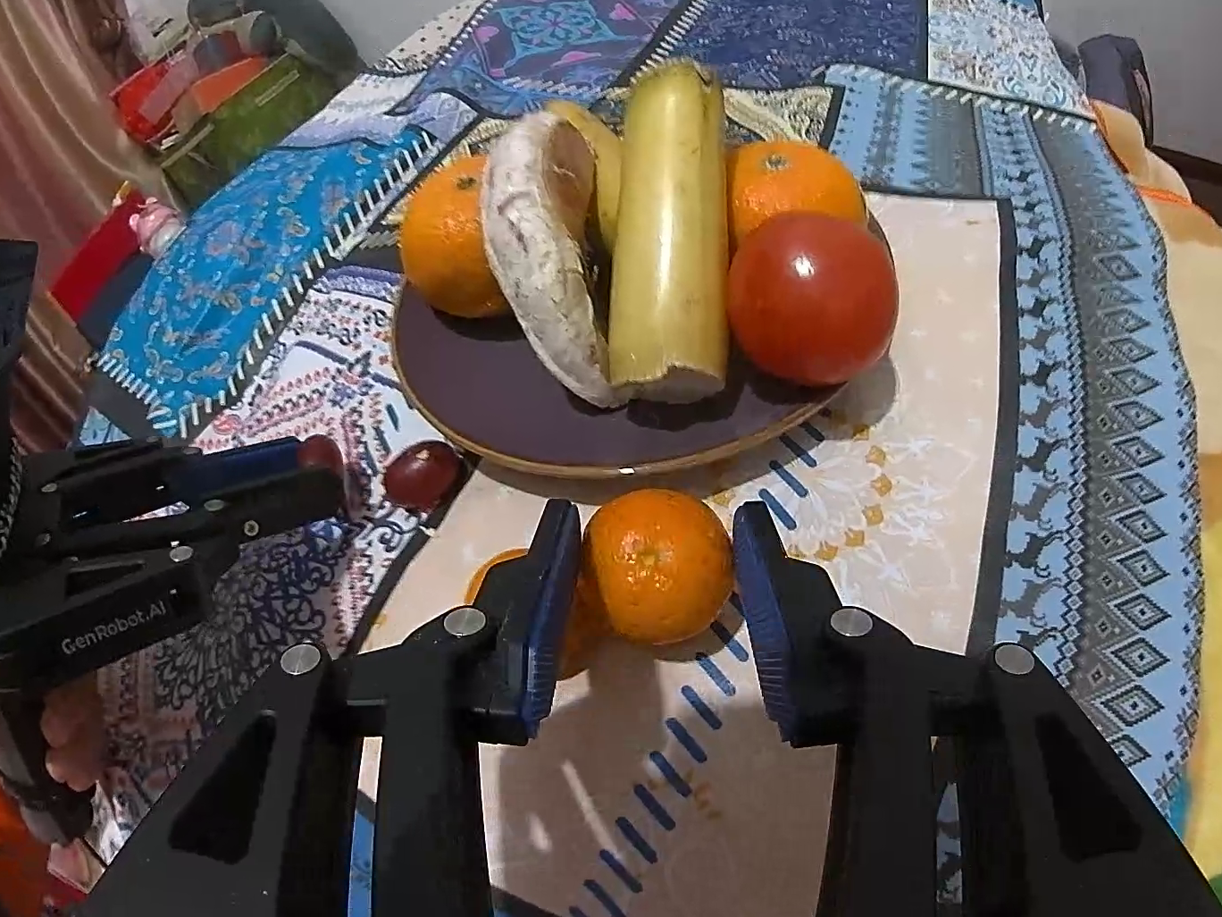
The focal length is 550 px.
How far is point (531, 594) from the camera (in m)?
0.086
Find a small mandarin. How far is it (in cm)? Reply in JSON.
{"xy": [659, 567], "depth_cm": 11.5}
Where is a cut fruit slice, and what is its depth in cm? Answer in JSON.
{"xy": [543, 276], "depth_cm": 15.0}
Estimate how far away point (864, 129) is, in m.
0.273
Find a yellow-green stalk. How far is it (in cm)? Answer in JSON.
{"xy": [668, 240], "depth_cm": 15.2}
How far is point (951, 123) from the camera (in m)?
0.261
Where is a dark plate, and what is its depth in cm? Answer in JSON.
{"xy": [525, 419], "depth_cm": 17.3}
